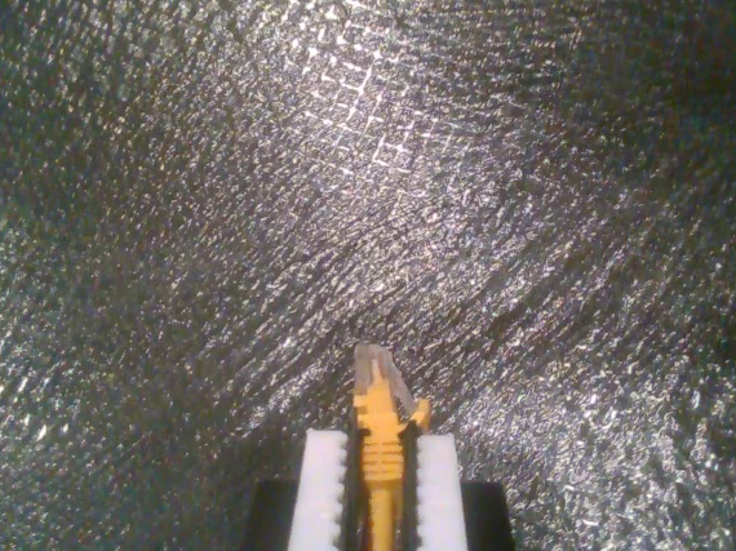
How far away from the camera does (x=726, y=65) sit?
0.333 meters

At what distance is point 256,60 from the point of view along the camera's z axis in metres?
0.355

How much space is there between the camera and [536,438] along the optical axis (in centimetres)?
31.8

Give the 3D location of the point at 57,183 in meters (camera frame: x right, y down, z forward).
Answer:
(-0.138, -0.041, 0.356)

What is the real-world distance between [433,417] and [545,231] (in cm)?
9.1

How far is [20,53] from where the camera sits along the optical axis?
1.199ft

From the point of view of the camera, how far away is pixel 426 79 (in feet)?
1.136

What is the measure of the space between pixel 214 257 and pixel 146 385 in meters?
0.062

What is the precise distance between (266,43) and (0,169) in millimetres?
132

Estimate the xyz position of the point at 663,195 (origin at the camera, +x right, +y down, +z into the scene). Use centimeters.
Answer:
(12.3, -3.3, 32.8)

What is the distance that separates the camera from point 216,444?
332mm

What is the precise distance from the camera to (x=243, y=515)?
326mm

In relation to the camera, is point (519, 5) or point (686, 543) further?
point (519, 5)

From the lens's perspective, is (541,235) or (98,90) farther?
(98,90)

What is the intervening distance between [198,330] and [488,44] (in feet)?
0.582

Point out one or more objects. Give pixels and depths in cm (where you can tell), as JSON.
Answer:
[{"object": "thin yellow-orange cable", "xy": [378, 453]}, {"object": "crinkled black mat", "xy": [378, 168], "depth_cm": 34.3}]

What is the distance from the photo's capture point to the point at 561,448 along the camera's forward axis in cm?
31.6
